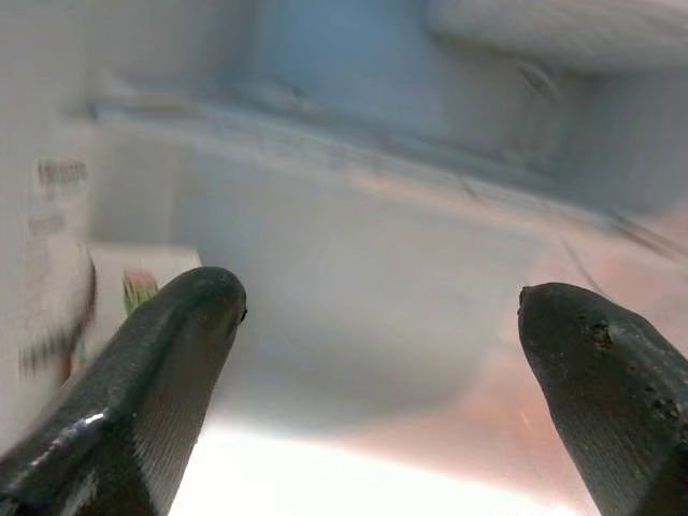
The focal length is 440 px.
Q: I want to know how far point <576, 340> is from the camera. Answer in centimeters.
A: The camera is 7.7 centimeters from point <576, 340>.
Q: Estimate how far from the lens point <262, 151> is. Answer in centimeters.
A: About 26.4 centimeters.
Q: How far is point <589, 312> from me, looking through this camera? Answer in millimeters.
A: 76 millimeters, roughly.
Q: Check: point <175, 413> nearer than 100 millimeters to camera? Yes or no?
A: Yes
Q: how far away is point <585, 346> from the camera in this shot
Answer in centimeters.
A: Around 7.4 centimeters.
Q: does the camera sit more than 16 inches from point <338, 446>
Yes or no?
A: No
